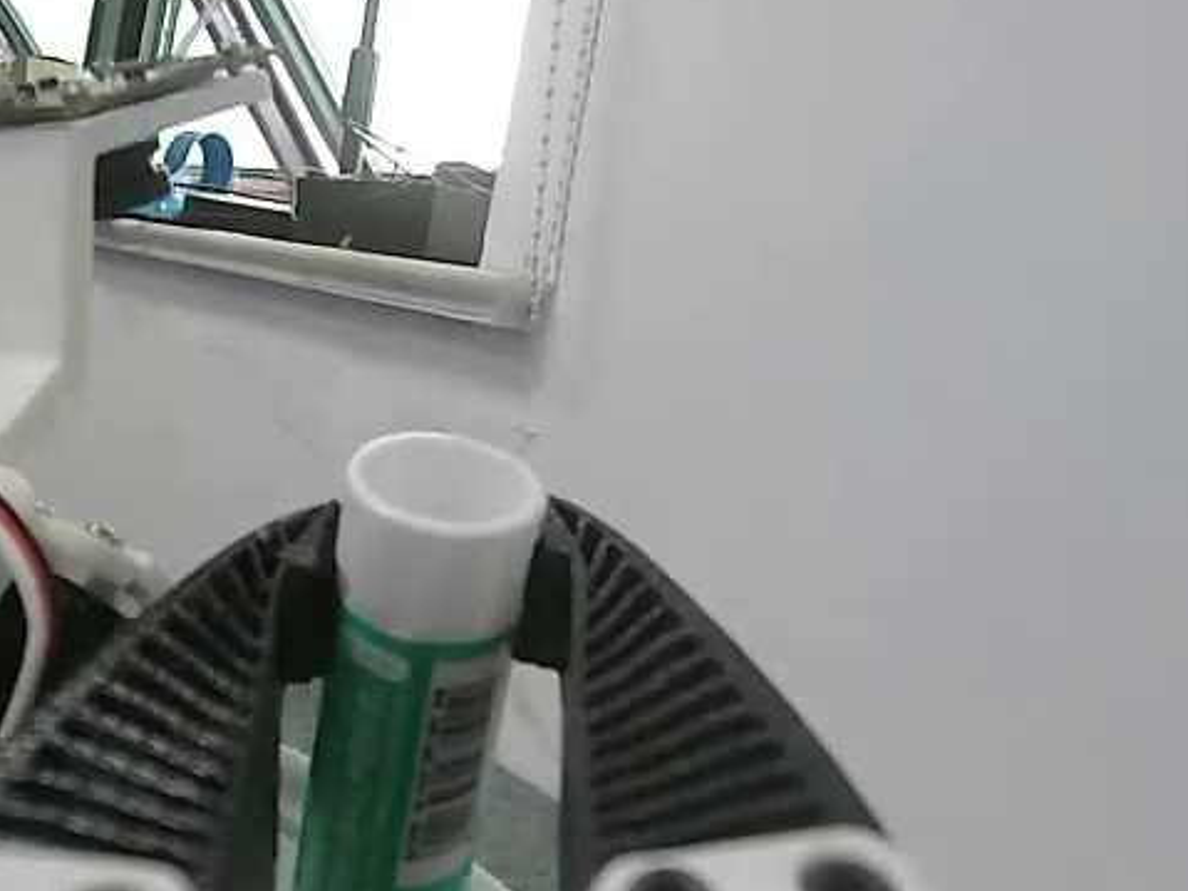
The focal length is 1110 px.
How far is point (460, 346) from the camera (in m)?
0.63
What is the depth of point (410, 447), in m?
0.12
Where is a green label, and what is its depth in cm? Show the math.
Location: (407, 708)
Opposite edges: (315, 750), (479, 779)
Size in pixels = √((479 − 315)² + (779 − 750)²) = 167 px
Real size ≈ 1.8 cm
Depth = focal length × real size / size in pixels = 1110 × 1.8 / 167 = 12.0 cm
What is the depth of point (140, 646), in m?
0.10
